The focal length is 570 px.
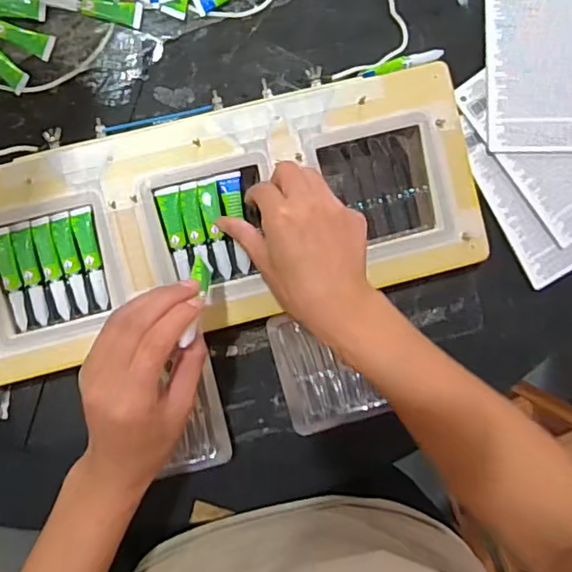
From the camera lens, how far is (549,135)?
1.671 feet

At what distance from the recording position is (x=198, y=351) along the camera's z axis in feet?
1.193

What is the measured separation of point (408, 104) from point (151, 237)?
0.767 ft

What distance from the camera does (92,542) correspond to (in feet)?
1.183

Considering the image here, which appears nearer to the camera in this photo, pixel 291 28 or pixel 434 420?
pixel 434 420

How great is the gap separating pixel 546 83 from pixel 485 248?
15.7 cm

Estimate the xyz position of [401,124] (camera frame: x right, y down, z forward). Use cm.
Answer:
(9.3, -13.3, 46.6)

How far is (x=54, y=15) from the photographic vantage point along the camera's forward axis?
433 millimetres

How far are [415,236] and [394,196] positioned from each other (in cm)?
3.7

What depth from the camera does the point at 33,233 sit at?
431 mm

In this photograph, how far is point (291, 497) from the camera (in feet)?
1.801

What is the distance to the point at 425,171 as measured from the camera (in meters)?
0.475

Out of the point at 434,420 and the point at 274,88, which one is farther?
the point at 274,88

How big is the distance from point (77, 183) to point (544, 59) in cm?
41.1

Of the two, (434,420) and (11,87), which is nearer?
(434,420)

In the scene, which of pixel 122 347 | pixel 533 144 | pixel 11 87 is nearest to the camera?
pixel 122 347

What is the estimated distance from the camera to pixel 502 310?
537 millimetres

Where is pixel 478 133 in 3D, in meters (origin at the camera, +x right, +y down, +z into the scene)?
(0.166, -0.135, 0.506)

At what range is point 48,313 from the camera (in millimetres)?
443

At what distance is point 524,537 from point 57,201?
39.3 cm

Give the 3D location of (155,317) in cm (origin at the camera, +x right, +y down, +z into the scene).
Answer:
(-7.8, 1.8, 33.8)

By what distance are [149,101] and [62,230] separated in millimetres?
133

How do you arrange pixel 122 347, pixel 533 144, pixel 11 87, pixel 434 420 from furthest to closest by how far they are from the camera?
pixel 533 144 → pixel 11 87 → pixel 434 420 → pixel 122 347
